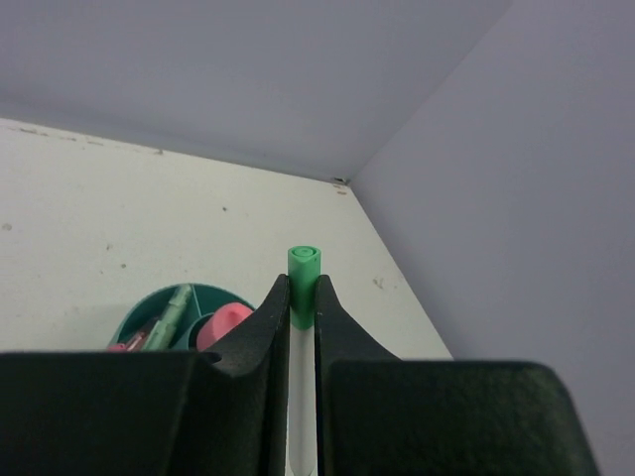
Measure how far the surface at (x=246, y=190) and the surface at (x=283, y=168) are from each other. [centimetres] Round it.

approx 16 centimeters

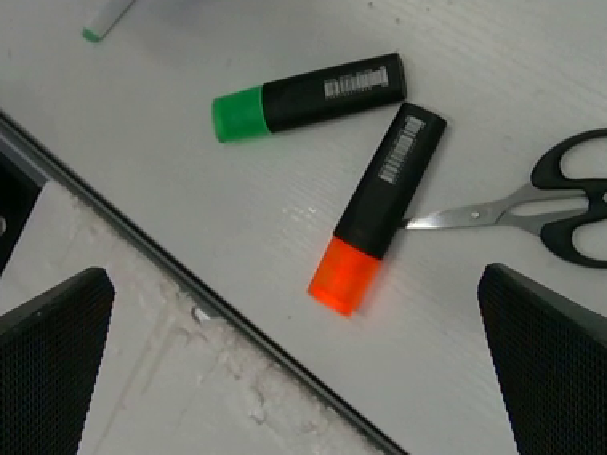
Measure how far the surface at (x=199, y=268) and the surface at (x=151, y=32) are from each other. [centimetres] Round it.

approx 15 centimeters

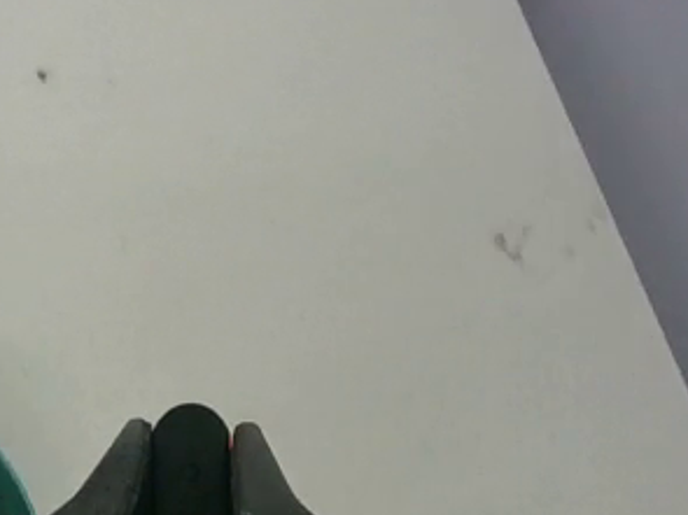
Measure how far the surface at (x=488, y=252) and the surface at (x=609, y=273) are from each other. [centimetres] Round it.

approx 10 centimeters

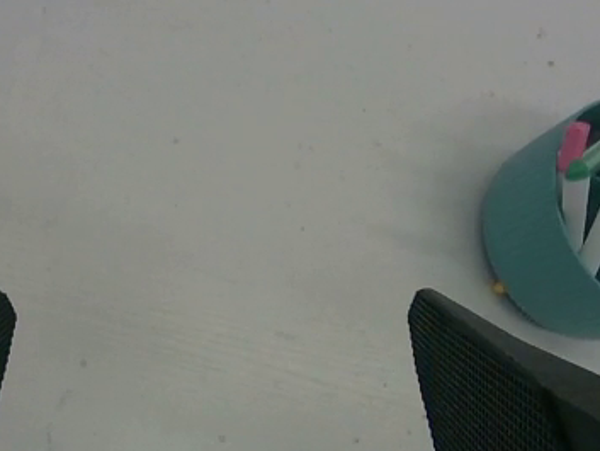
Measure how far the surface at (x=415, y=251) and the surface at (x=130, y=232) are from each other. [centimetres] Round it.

approx 20 centimeters

